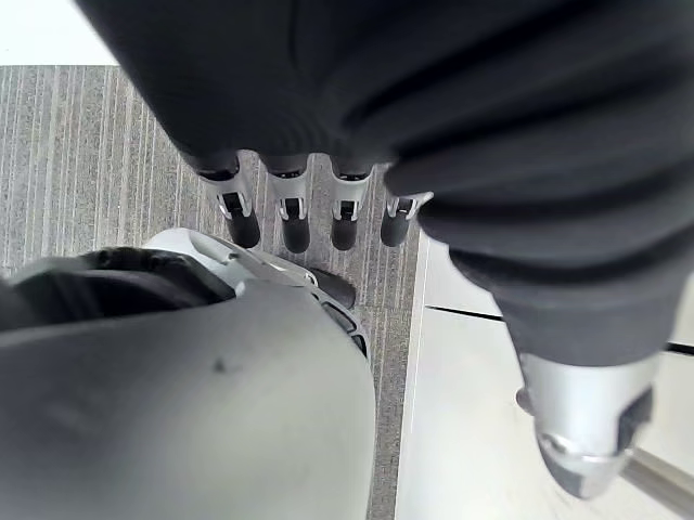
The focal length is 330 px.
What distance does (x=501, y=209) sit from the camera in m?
0.062

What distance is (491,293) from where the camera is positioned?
0.076 meters

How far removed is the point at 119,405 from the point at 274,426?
4.6 centimetres

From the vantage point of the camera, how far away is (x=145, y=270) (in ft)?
0.464

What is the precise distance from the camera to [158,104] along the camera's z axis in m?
0.075

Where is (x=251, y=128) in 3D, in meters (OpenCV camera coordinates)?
(-0.027, -0.036, 0.084)

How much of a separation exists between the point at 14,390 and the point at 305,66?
0.102 metres

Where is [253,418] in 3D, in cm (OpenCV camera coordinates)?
(-3.3, 4.7, 10.4)

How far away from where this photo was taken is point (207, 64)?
0.206ft

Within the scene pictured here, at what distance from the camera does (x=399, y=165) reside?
73mm

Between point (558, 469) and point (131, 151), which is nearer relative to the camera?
point (558, 469)

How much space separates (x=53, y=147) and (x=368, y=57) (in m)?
0.846

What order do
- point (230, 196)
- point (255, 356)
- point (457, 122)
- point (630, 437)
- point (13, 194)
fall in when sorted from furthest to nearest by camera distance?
1. point (13, 194)
2. point (230, 196)
3. point (255, 356)
4. point (630, 437)
5. point (457, 122)

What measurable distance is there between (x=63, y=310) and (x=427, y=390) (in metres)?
0.530

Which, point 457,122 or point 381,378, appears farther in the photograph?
point 381,378

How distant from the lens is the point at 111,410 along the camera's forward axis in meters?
0.095

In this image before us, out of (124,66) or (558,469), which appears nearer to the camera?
(124,66)

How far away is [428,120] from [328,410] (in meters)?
0.108

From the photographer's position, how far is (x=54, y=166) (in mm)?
630

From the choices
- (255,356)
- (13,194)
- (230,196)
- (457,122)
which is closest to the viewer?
(457,122)

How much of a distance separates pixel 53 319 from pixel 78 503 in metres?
0.052

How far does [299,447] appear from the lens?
4.30 inches

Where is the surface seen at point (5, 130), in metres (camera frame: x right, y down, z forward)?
(-0.686, -0.275, 0.628)
